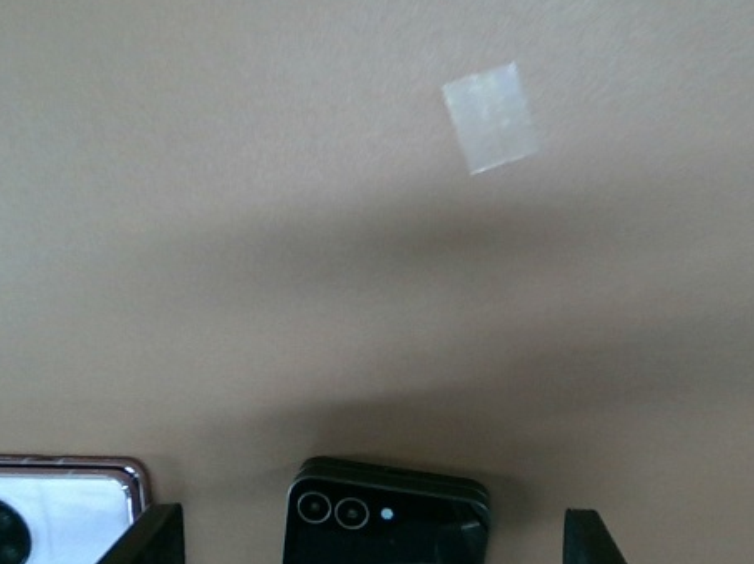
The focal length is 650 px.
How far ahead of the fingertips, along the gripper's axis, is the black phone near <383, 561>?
about 5.8 centimetres
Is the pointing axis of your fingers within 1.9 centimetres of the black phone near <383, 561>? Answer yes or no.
no
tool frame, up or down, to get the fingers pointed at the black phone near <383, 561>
down
